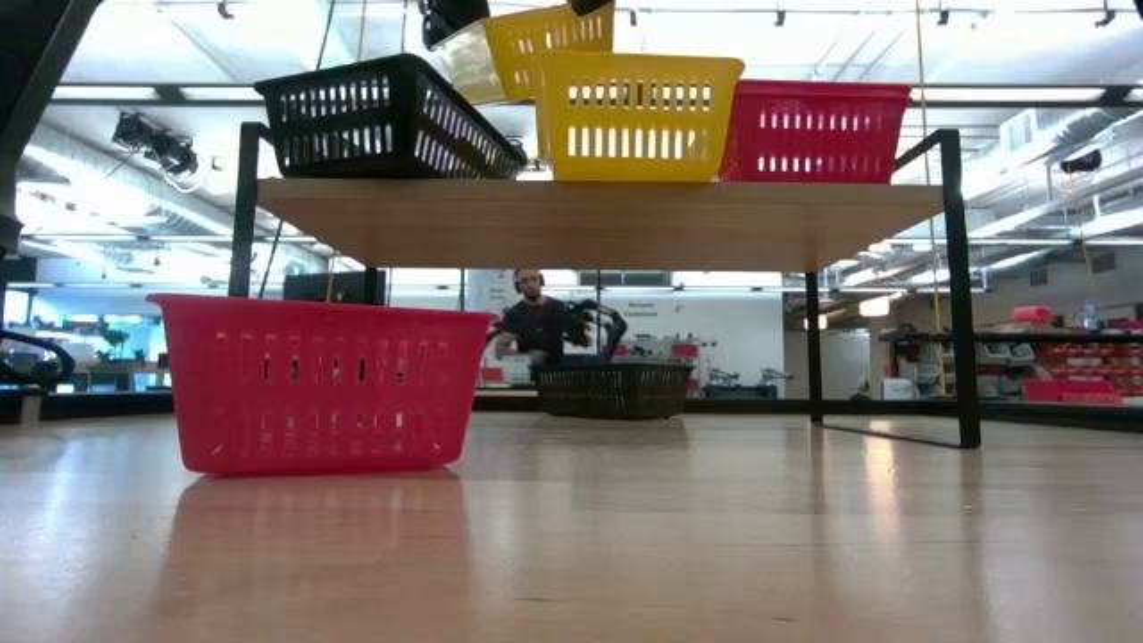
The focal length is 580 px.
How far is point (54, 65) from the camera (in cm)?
42.4
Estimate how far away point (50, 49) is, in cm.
41.3
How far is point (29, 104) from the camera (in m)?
0.413
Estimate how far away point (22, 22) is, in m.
0.400
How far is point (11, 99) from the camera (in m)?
0.395
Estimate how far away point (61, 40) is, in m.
0.421
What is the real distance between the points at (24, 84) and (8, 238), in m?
0.109
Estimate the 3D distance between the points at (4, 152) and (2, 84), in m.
0.045
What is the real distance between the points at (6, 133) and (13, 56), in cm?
5.2
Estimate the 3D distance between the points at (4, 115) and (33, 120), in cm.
3.3
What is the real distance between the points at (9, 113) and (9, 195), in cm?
5.5
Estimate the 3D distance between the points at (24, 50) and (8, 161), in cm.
7.7
